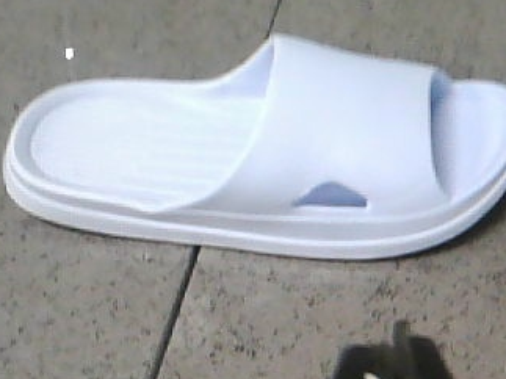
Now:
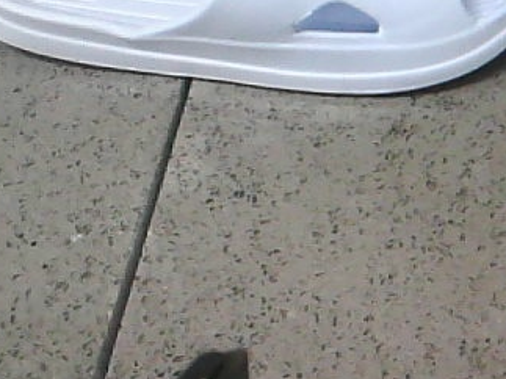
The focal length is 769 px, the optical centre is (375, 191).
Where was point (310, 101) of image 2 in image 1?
[306, 265]
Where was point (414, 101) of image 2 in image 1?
[397, 265]
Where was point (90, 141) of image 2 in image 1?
[106, 302]
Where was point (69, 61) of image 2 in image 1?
[91, 231]
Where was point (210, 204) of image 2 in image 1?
[213, 358]
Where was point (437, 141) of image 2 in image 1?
[419, 301]
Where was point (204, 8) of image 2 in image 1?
[217, 185]
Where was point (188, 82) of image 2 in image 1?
[197, 249]
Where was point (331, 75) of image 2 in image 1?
[324, 243]
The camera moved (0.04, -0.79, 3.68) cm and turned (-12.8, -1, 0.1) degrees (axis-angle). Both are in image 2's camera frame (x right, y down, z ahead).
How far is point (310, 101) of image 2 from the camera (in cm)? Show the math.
Match in image 1: (306, 265)
Lens distortion: small
With the camera's turn undone = (306, 265) rotated by (12.8, 1, -0.1) degrees = (319, 93)
Shift in x = 319 - 310 = 9 px, too small to triangulate
Depth by eye ≈ 30.0 cm
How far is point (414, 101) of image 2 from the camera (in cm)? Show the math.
Match in image 1: (397, 265)
Lens distortion: small
With the camera's turn undone = (397, 265) rotated by (12.8, 1, -0.1) degrees = (411, 92)
Shift in y = 92 - 101 = -9 px, too small to triangulate
Depth by eye ≈ 29.8 cm
